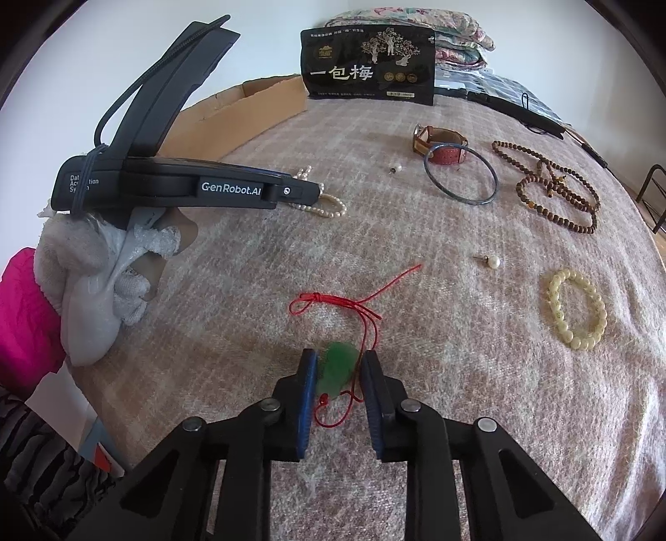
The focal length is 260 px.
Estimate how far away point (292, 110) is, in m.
0.311
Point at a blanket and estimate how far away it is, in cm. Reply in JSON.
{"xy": [416, 375], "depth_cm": 11.3}
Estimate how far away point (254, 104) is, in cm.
25.1
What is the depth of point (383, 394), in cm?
8.4
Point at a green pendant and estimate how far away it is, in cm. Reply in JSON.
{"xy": [335, 371], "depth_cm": 11.7}
